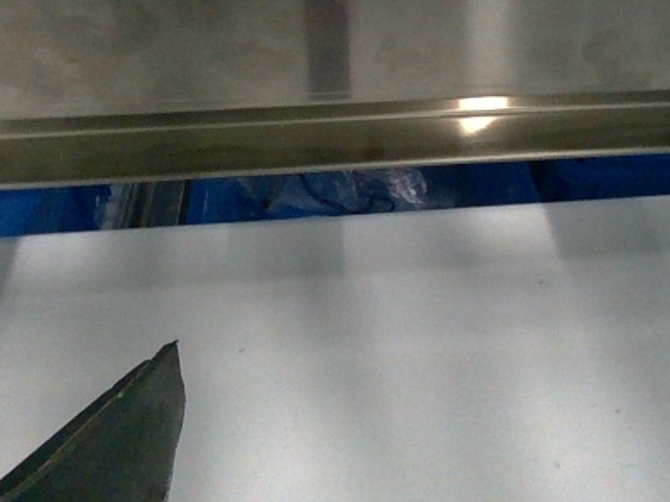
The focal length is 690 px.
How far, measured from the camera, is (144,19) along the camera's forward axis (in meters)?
0.208

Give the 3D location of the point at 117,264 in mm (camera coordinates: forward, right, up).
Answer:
(335, -102, -6)

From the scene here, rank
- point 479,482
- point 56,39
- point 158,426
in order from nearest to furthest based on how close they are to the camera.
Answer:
point 158,426 < point 56,39 < point 479,482

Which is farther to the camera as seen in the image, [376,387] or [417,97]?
[376,387]

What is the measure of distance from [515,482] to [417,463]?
0.129 ft

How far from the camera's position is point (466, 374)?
294mm

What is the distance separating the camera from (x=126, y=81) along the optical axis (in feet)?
0.734

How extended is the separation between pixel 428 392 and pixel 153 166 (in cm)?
14.4

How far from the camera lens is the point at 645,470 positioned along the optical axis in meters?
0.266

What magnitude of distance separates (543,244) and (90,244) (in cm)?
22.1

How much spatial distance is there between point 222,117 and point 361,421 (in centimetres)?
13.4

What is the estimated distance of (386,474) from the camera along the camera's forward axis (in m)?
0.270

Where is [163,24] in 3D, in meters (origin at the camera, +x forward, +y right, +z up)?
(0.209, -0.051, 0.068)

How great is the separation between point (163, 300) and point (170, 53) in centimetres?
13.8

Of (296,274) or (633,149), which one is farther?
(296,274)

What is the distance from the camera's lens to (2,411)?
293 mm

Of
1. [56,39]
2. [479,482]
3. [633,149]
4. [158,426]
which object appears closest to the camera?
[158,426]

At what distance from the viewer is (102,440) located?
0.278 feet

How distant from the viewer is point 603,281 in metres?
0.319

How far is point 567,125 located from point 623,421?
0.126m

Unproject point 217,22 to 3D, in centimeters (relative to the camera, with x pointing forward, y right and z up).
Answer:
(21.0, -3.5, 6.9)

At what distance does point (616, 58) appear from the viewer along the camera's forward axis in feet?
0.741

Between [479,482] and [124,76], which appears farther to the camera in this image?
[479,482]
